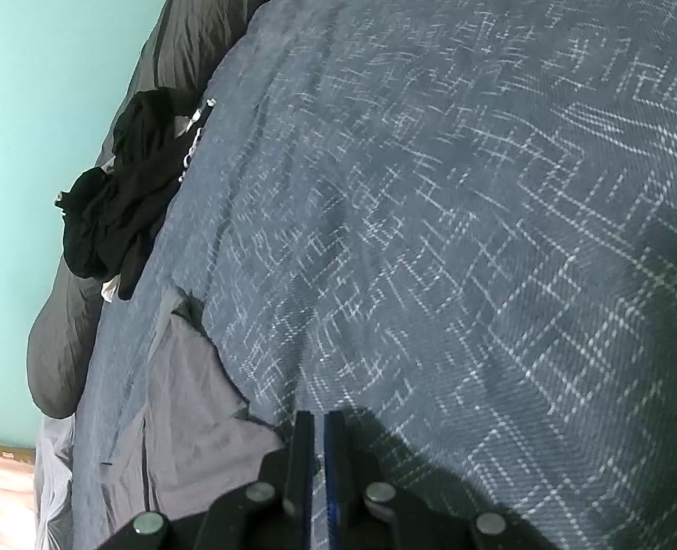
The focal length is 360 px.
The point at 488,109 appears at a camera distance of 11 cm.
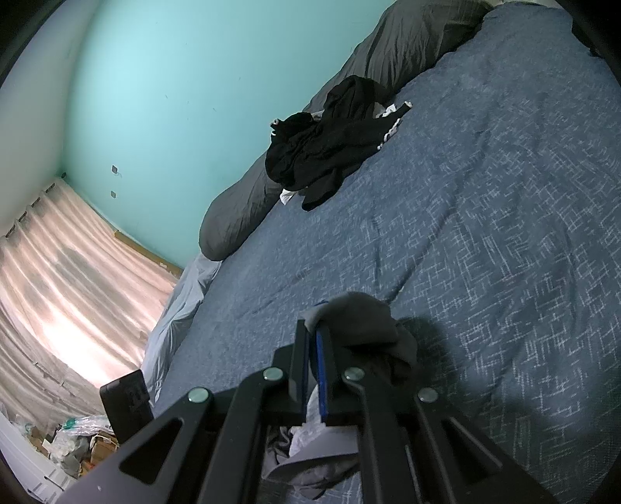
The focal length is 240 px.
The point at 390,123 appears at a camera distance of 47 cm.
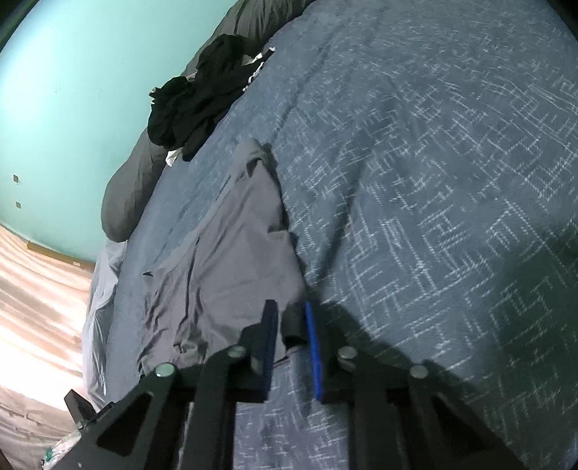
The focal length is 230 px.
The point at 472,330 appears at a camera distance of 6 cm.
